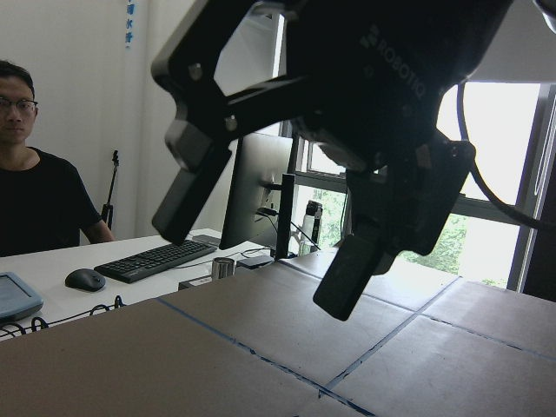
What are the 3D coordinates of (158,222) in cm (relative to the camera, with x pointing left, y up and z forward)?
(5.3, -0.5, 17.8)

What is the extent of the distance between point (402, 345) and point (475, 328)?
21.4 cm

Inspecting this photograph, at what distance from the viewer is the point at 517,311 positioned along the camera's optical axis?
965 mm

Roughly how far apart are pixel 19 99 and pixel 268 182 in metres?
0.854

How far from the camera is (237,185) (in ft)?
3.398

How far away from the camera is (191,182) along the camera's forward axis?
167 mm

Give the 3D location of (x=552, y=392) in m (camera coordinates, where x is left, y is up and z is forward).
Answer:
(-0.430, -0.284, 0.628)

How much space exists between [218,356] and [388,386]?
0.846ft

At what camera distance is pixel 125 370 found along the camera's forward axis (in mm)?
559

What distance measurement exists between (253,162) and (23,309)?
24.86 inches

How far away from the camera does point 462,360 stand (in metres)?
0.697

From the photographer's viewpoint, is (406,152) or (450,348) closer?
(406,152)

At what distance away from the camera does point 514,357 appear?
2.399 ft

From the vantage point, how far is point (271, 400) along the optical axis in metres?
0.534

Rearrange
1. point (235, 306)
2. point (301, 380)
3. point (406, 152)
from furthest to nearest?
1. point (235, 306)
2. point (301, 380)
3. point (406, 152)

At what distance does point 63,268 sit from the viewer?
3.815 ft

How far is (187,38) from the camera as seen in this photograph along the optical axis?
14.5cm

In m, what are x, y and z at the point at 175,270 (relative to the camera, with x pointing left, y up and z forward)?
(0.319, -0.186, 1.257)

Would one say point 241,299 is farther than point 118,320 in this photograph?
Yes

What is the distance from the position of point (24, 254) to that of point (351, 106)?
1.471 metres

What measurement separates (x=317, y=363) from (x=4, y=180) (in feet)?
3.978

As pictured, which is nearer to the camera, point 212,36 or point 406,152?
point 212,36

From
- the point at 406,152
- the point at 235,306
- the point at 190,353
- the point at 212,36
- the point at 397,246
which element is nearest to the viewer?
the point at 212,36
